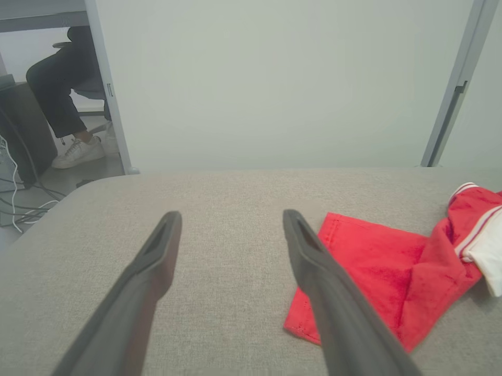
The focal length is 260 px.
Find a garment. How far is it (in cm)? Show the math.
Position in the image: (68, 67)
Endpoints: (57, 51), (77, 131)
Apparent size = sqrt((77 - 57)^2 + (131 - 51)^2) = 82 px
Real size ≈ 42.0 cm
Distance = focal length * real size / apparent size = 260 * 42.0 / 82 = 133.2 cm
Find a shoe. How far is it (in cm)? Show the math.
Position in the image: (84, 152)
Endpoints: (54, 158), (100, 144)
Apparent size = sqrt((100 - 54)^2 + (158 - 144)^2) = 48 px
Real size ≈ 27.5 cm
Distance = focal length * real size / apparent size = 260 * 27.5 / 48 = 149.0 cm
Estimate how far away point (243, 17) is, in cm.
63.8
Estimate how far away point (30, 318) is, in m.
0.244
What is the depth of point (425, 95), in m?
0.723
